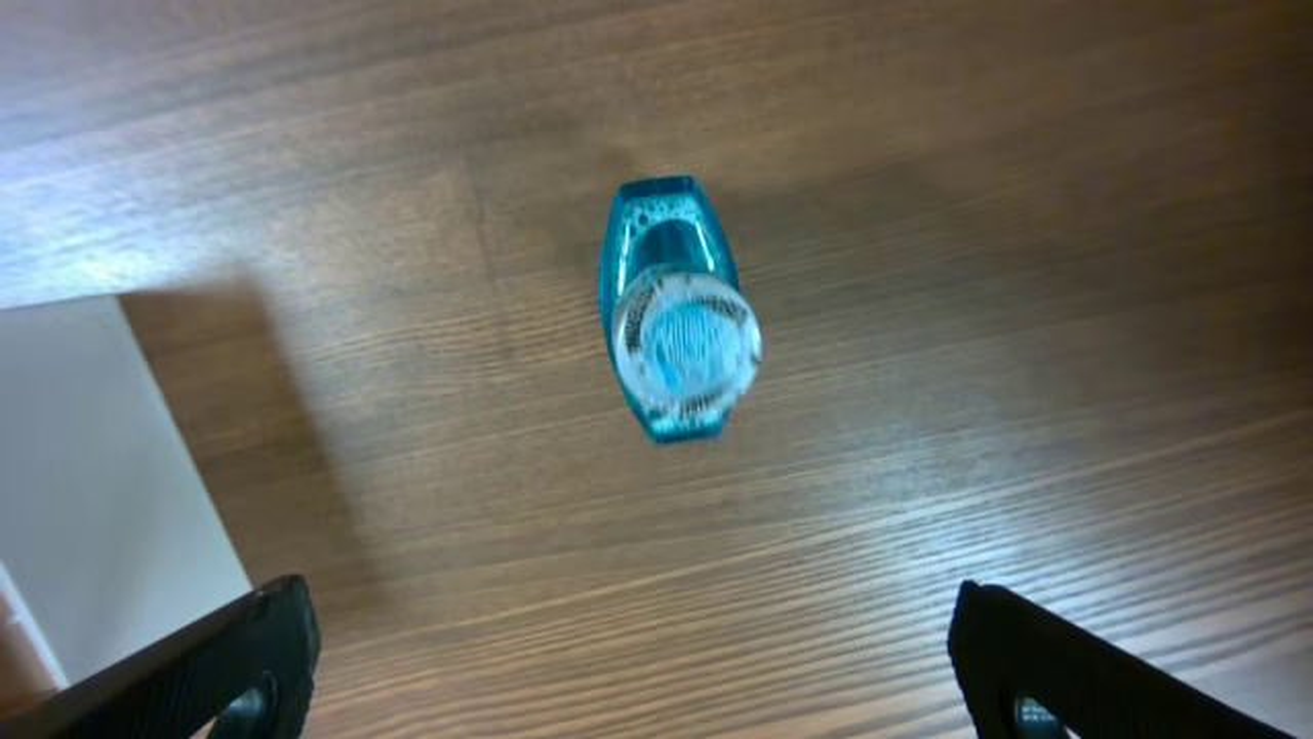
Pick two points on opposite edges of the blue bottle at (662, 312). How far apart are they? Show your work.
True span ≈ 3.0 cm
Endpoints: (604, 332), (736, 288)
Span in the image = sqrt((736 - 604)^2 + (332 - 288)^2) = 139 px
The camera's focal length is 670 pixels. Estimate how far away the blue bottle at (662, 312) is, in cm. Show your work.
Distance from the camera = focal length * true span / span in the image = 670 * 3.0 / 139 = 14.5 cm
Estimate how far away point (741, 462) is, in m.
0.331
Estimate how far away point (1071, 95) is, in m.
0.299
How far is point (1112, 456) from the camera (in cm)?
33.7
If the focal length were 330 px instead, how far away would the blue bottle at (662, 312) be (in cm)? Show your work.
Distance from the camera = focal length * true span / span in the image = 330 * 3.0 / 139 = 7.1 cm
